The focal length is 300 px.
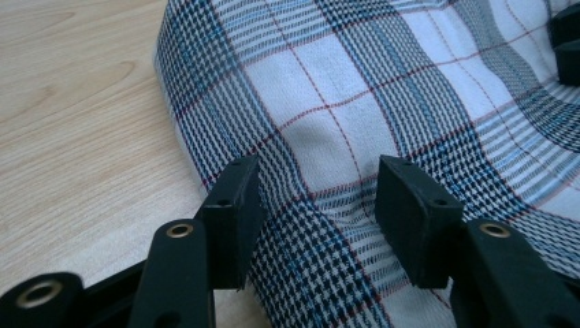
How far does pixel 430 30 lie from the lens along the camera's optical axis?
0.495 ft

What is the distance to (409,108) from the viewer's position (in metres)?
0.129

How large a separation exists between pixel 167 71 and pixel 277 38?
2.15 inches

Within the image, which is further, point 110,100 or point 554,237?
point 110,100

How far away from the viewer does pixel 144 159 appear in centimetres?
13.2

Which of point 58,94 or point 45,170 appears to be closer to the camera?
point 45,170

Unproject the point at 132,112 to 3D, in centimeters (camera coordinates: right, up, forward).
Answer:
(-7.8, 2.5, 14.6)

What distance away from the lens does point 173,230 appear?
2.71 inches

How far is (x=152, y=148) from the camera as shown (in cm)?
13.5

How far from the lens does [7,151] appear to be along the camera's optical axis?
0.133 meters

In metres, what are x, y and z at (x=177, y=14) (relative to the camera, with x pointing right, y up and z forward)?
(-0.049, 0.065, 0.128)

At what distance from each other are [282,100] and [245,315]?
0.080 metres

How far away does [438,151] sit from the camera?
11.4 centimetres

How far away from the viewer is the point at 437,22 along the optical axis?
6.09 inches

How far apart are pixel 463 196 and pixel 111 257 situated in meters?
0.133

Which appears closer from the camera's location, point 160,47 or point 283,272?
point 283,272

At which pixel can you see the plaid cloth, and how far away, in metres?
(342,88), 0.123 metres

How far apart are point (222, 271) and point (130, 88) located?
0.406 feet
